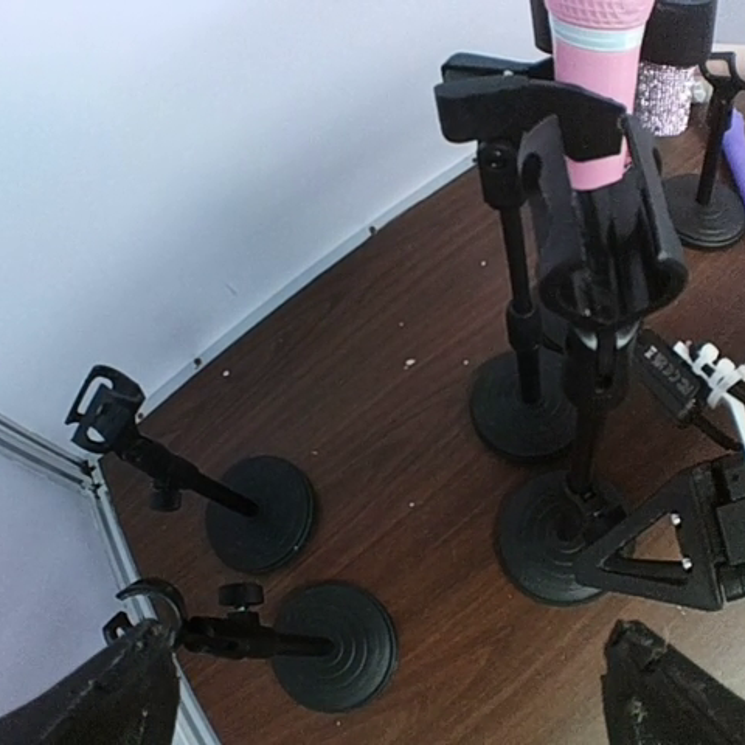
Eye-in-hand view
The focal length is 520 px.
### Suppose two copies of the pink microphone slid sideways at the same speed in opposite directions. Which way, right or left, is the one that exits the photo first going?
right

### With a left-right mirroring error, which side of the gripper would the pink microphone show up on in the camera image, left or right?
left

